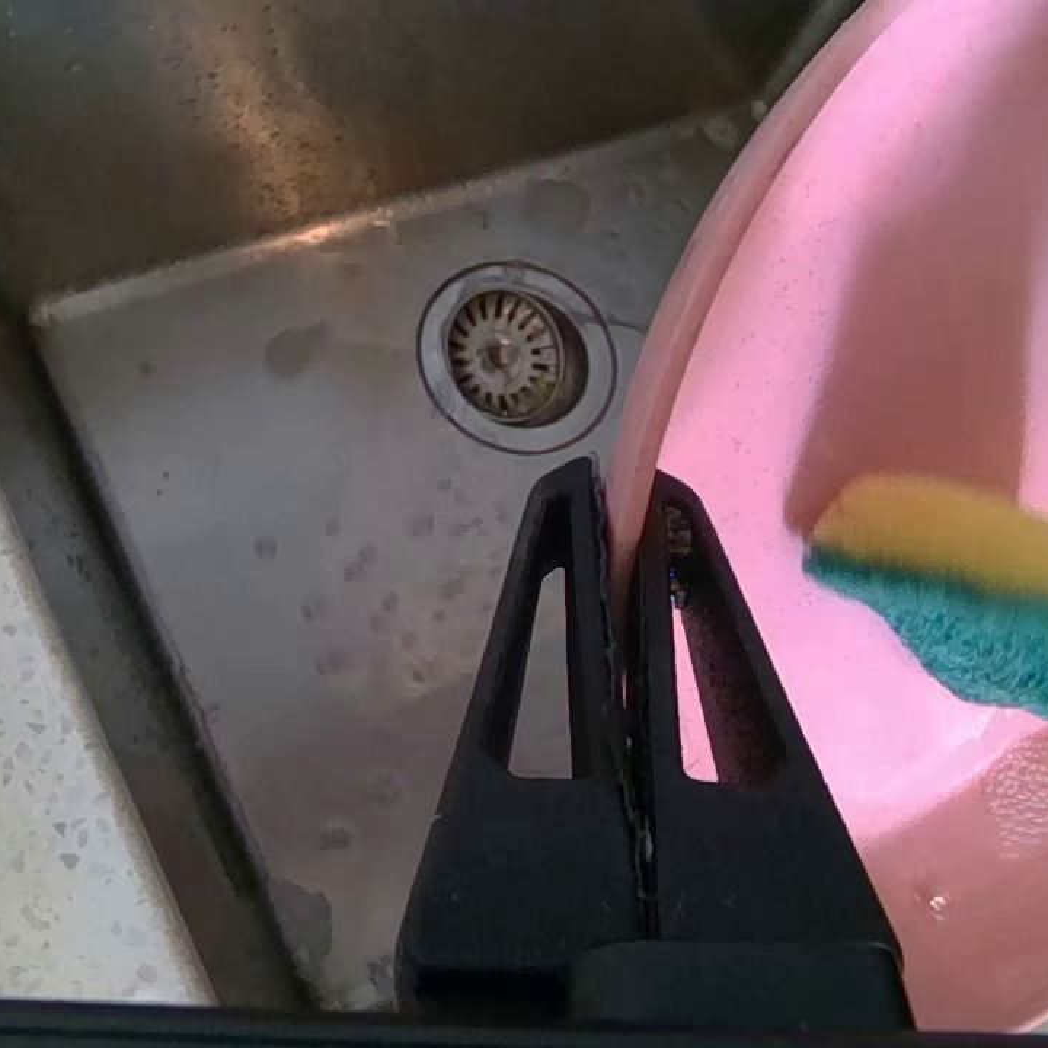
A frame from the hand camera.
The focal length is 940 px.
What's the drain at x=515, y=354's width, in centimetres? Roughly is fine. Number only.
12
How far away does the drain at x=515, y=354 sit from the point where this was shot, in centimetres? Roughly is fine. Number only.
54
